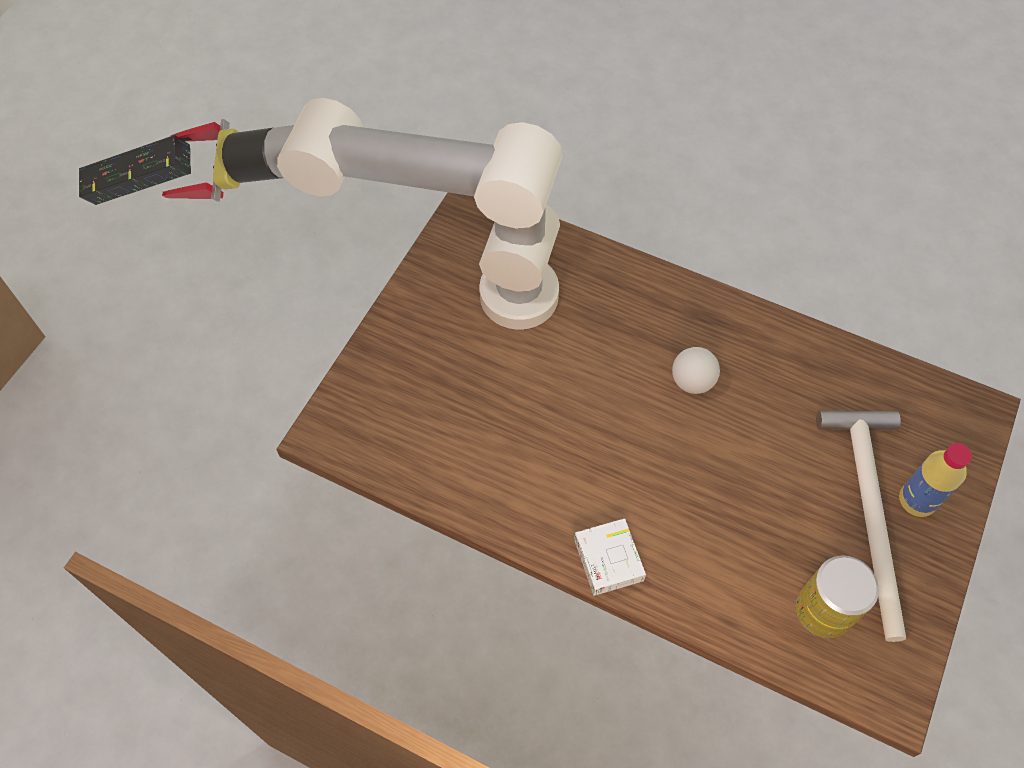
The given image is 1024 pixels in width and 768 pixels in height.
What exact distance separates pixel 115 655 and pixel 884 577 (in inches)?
60.24

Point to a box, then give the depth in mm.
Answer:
[135,170], 1514 mm

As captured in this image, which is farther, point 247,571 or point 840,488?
point 247,571

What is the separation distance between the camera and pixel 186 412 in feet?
7.722

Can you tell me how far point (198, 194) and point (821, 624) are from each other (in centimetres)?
103.7

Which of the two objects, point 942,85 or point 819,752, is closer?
point 819,752

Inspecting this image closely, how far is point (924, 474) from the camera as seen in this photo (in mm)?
1313

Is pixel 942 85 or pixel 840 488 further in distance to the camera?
pixel 942 85

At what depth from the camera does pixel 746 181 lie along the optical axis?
269.4 cm

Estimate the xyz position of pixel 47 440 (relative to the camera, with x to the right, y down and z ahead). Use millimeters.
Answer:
(-1054, 128, 2317)

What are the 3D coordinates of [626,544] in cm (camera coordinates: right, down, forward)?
(14.9, 21.0, 133.2)

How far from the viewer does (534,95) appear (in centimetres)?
284.0

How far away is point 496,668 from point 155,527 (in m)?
0.802

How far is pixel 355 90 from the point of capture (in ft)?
9.338

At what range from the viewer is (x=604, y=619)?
6.966ft

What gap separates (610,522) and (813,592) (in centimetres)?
26.9

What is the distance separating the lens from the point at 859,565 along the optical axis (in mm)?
1235

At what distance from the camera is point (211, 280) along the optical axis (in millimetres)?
2533

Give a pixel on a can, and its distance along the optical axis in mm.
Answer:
(837, 596), 1216 mm
